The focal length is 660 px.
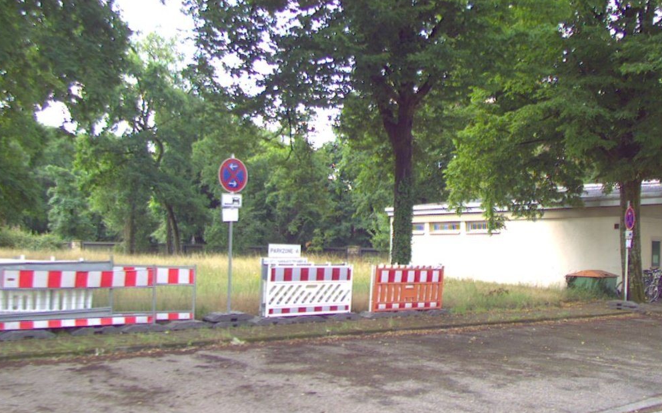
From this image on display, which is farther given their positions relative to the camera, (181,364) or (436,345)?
(436,345)

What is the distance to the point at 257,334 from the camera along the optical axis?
10.8 m

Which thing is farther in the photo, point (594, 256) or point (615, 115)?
point (594, 256)

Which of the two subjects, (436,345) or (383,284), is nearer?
(436,345)

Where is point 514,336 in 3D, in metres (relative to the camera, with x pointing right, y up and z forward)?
(3.44, -2.35, 12.27)

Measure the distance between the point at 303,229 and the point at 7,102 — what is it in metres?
39.2

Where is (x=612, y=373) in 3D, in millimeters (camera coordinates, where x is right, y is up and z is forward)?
(3851, -2202, 8953)

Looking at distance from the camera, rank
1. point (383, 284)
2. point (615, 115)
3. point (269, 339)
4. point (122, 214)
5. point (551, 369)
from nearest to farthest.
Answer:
point (551, 369)
point (269, 339)
point (383, 284)
point (615, 115)
point (122, 214)

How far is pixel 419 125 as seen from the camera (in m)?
16.5

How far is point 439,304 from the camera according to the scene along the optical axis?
15.1 meters

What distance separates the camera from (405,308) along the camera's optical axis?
14.5m

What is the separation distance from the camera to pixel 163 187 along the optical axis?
174ft

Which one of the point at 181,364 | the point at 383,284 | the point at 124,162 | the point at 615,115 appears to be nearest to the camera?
the point at 181,364

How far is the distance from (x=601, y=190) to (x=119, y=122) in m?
44.5

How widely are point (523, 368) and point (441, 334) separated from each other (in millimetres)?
3293

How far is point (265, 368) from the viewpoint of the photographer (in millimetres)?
8292

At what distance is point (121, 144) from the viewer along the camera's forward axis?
54033 millimetres

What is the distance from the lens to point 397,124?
1547 cm

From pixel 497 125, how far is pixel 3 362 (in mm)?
16656

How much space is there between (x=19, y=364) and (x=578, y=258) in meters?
23.7

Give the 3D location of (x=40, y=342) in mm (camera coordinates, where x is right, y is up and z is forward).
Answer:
(-4046, -1811, 9044)

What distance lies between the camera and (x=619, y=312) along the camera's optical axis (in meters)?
17.6

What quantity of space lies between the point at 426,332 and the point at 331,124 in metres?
5.22
